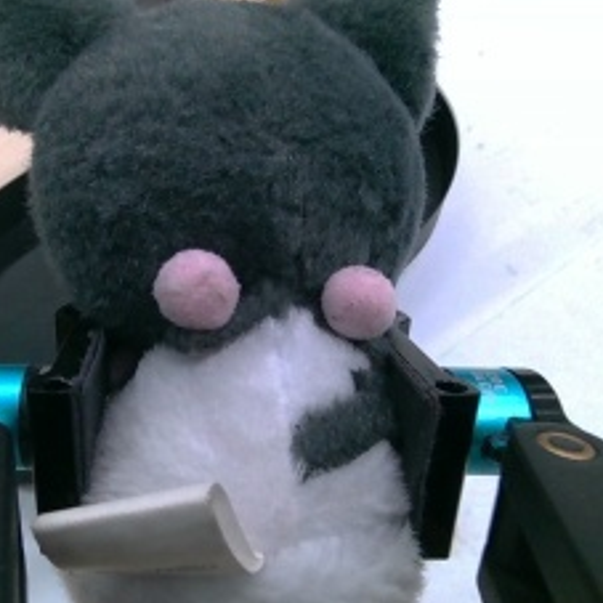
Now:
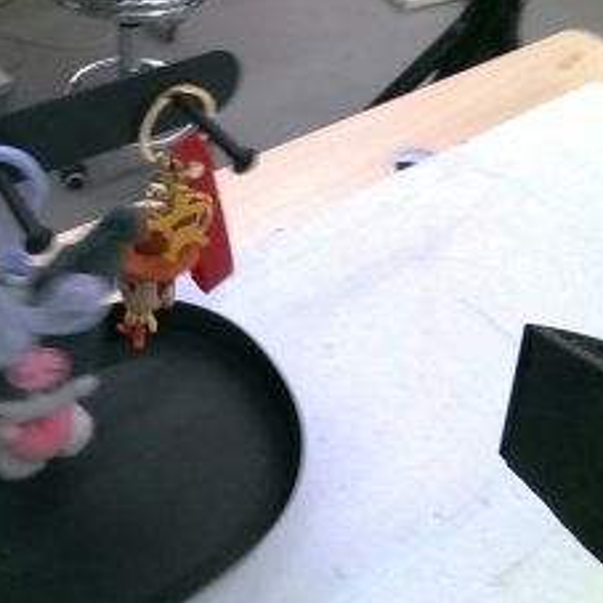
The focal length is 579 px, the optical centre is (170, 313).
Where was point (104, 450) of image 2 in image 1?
hidden
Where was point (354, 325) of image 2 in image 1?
[513, 26]
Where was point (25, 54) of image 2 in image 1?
out of view
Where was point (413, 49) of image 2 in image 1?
out of view
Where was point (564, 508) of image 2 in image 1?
on the gripper
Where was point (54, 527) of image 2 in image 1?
hidden
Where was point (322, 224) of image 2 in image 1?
out of view
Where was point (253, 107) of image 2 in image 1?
out of view
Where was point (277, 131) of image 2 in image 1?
out of view
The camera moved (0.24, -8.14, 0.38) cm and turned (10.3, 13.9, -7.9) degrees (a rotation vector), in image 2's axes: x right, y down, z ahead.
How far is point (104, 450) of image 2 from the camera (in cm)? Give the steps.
Match in image 1: hidden, so can't triangulate
Depth ≈ 30.9 cm
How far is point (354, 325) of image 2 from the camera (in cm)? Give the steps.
Match in image 1: (513, 26)
Lens distortion: small
Corrected for the turn = (513, 26) rotated by (-10.3, -13.9, 7.9) degrees = (354, 200)
Shift in y = 200 − 325 = -125 px
Pixels from centre = 200 − 313 = -113 px
Depth = (focal length × move down − pixels from centre × move ahead) / shift = (579 × (-8.14) − (-113) × 0.38) / (-125) = (-4713.06 − (-42.94)) / (-125) = -4670.12 / (-125) = 37.4 cm
